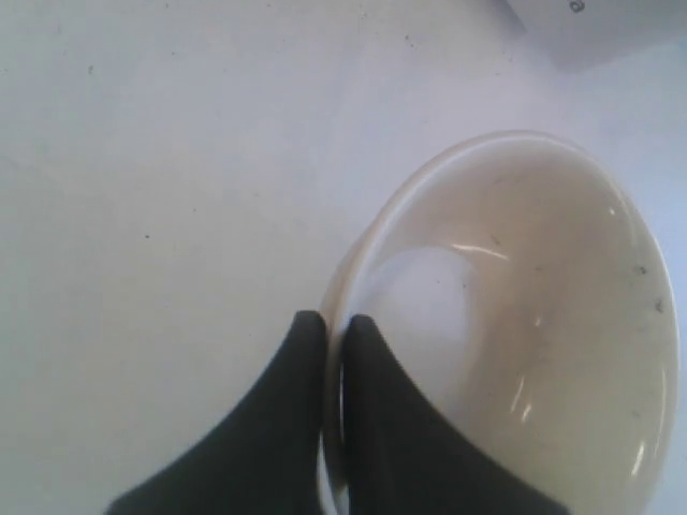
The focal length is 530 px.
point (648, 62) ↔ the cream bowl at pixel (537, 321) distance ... 18 centimeters
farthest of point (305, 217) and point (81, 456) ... Point (305, 217)
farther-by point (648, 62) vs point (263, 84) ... 7 centimeters
